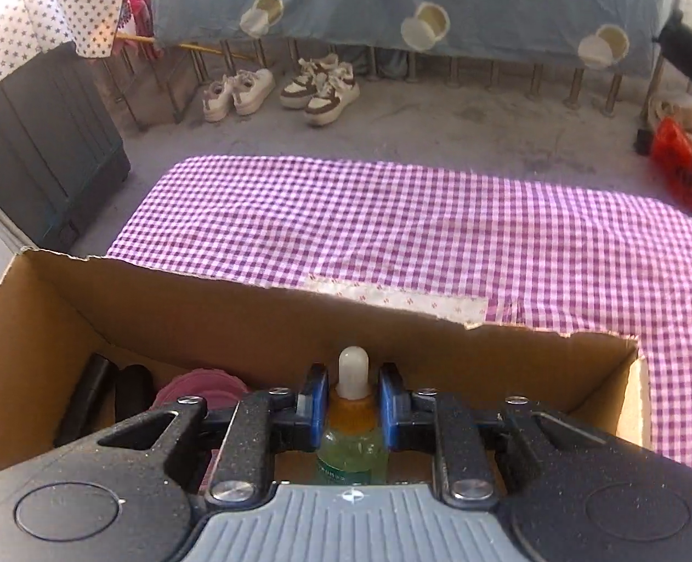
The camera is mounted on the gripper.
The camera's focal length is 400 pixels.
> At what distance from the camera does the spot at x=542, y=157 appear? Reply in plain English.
Seen from the camera, the spot at x=542, y=157 lies at a depth of 0.982 metres.
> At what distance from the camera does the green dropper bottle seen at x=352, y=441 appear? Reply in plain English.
Seen from the camera, the green dropper bottle seen at x=352, y=441 lies at a depth of 0.129 metres.
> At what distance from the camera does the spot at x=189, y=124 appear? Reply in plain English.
Seen from the camera, the spot at x=189, y=124 lies at a depth of 1.272 metres.
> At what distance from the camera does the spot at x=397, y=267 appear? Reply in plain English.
Seen from the camera, the spot at x=397, y=267 lies at a depth of 0.268 metres.
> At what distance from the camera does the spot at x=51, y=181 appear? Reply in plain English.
Seen from the camera, the spot at x=51, y=181 lies at a depth of 0.833 metres.
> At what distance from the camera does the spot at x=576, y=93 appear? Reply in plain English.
Seen from the camera, the spot at x=576, y=93 lies at a depth of 1.080 metres.
